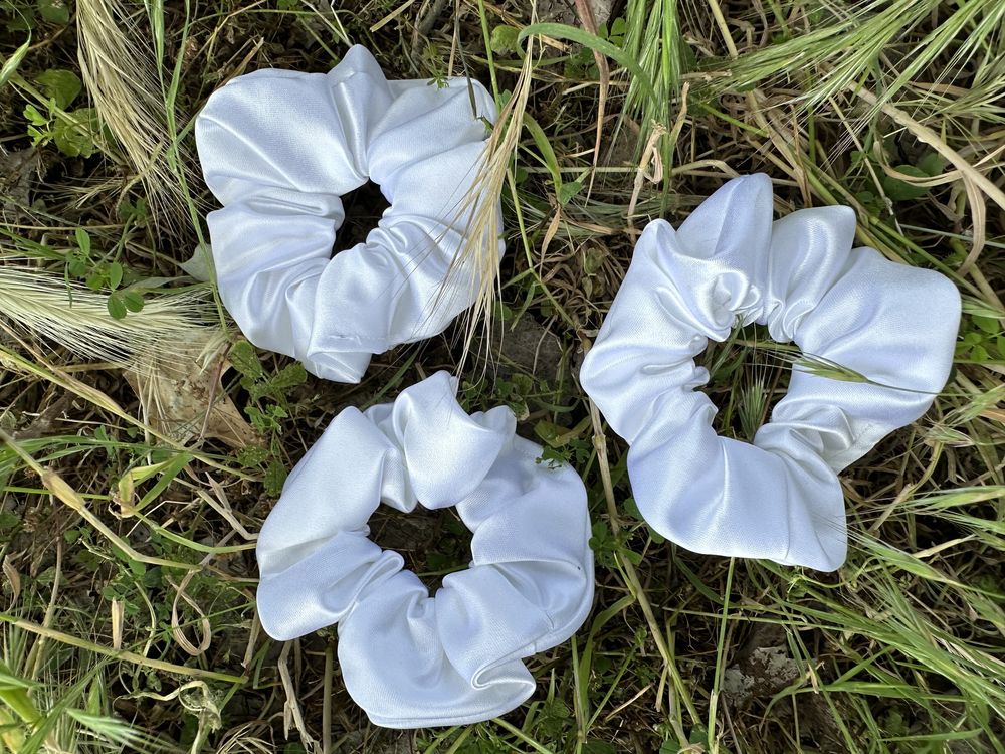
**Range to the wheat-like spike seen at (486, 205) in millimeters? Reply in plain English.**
Depth: 296 mm.

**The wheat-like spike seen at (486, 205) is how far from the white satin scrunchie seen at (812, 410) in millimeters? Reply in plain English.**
It's about 121 mm.

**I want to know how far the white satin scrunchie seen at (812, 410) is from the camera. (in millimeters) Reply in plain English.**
The depth is 339 mm.

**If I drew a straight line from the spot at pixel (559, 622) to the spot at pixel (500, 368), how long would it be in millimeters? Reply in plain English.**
About 89 mm, straight-line.

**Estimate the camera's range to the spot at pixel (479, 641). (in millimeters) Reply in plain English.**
Estimated at 328 mm.

